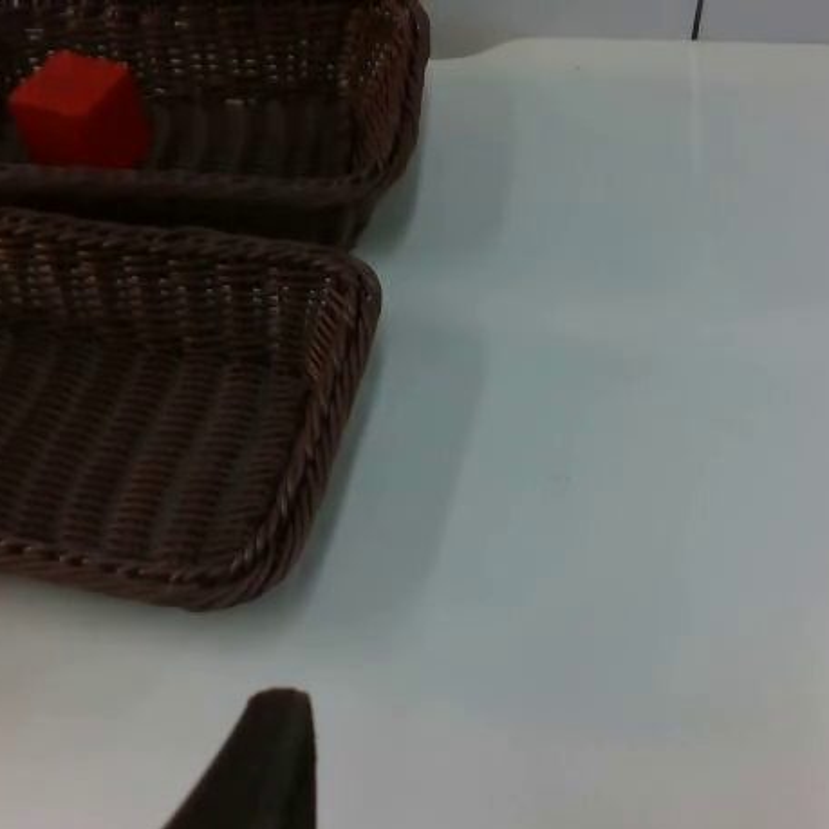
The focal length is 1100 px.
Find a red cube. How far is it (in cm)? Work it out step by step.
Pixel: (80, 116)
Opposite edges: (11, 109), (143, 109)
Size in pixels = 143 - 11 = 132 px
Real size ≈ 7.0 cm
Depth = focal length * real size / size in pixels = 1100 * 7.0 / 132 = 58.3 cm
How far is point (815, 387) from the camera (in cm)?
51.5
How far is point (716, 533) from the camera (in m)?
0.465
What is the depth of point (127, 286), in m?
0.529
